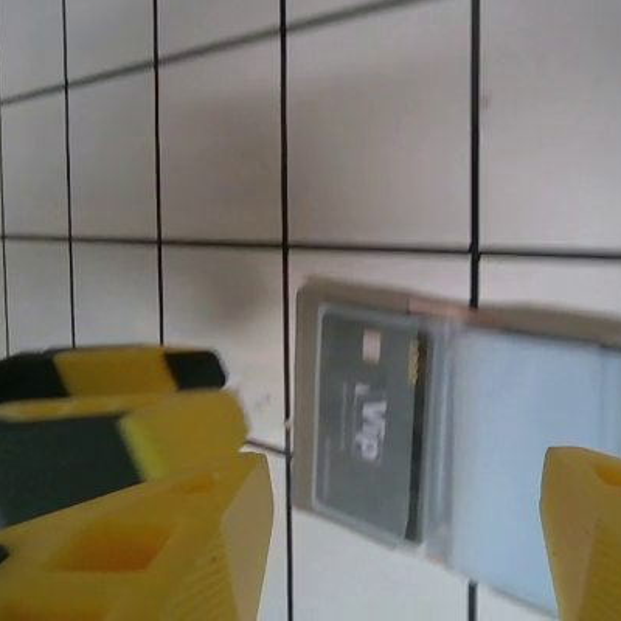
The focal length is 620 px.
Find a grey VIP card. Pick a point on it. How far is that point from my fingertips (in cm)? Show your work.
Where the fingertips would meet: at (405, 481), depth ≈ 9.3 cm
Grey VIP card: at (373, 353), depth ≈ 24.9 cm
Ahead = object depth − fingertip depth = 24.9 − 9.3 = 15.6 cm
Right of the fingertips ≈ -1.0 cm
Down from the fingertips ≈ 0.5 cm
Distance = √(ahead² + right² + down²) = √(15.6² + (-1.0)² + 0.5²) = 15.6 cm
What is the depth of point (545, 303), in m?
0.215
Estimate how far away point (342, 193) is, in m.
0.266
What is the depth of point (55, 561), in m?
0.063
